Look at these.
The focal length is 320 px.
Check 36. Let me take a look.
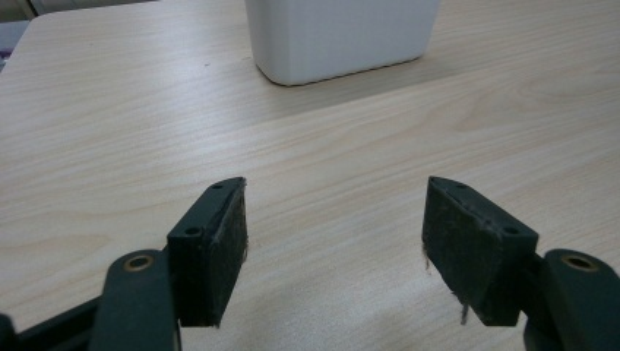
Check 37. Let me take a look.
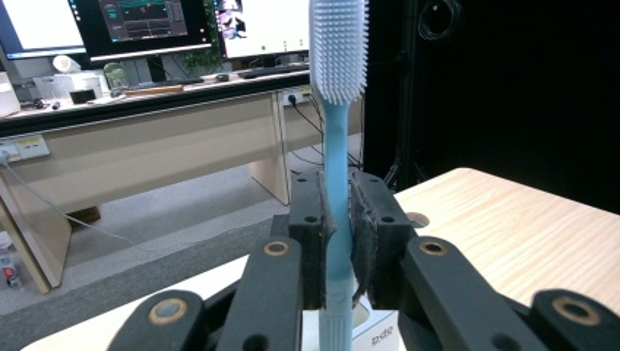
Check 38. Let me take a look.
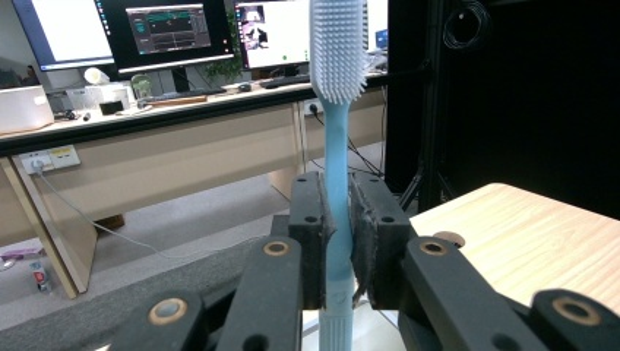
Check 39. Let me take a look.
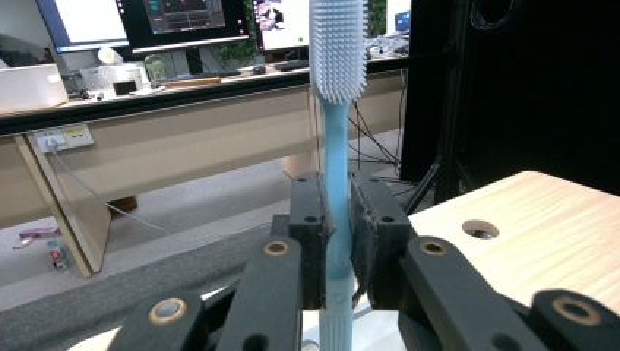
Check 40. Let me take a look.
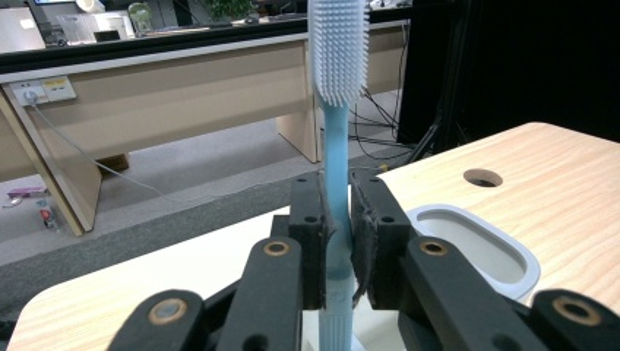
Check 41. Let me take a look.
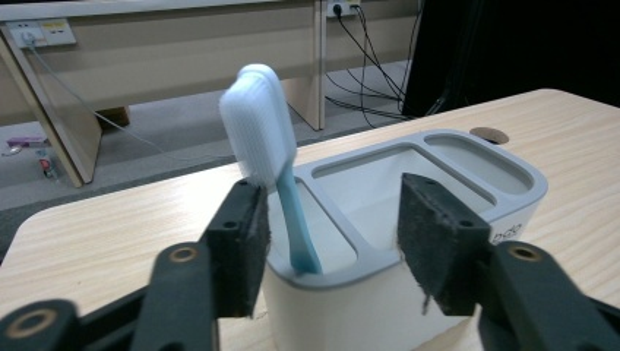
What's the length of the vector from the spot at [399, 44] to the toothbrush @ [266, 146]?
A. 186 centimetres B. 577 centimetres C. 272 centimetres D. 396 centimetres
A
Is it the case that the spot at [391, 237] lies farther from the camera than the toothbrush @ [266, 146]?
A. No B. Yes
B
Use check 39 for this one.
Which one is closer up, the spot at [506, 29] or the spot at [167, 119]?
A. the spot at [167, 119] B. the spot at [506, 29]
B
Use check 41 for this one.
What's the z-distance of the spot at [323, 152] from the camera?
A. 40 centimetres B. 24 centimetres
A
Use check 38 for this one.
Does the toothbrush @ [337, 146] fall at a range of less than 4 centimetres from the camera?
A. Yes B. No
B
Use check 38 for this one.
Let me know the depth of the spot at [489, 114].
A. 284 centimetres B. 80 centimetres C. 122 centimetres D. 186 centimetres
C
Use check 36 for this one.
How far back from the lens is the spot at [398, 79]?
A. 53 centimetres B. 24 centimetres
B
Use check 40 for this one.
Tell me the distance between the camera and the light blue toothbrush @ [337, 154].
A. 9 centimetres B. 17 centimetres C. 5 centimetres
A
